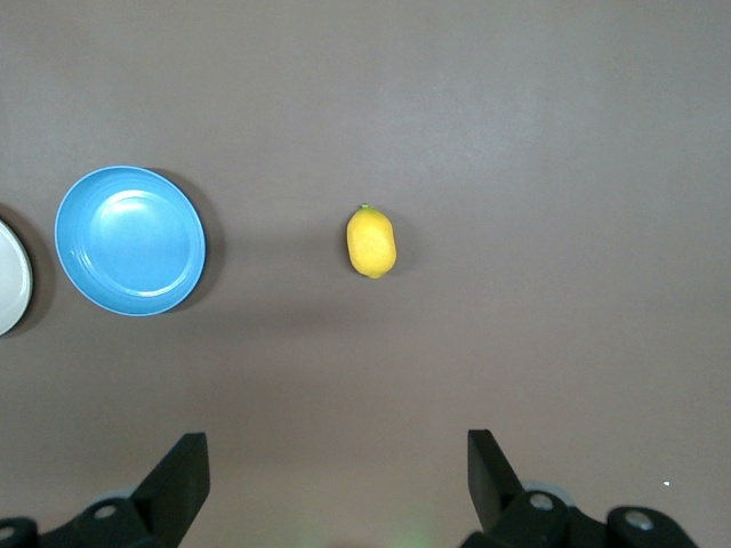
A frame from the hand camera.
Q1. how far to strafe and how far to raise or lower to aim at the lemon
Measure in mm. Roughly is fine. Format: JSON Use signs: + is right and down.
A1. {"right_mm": 20, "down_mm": -55}

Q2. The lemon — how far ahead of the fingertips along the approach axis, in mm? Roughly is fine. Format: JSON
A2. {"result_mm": 377}

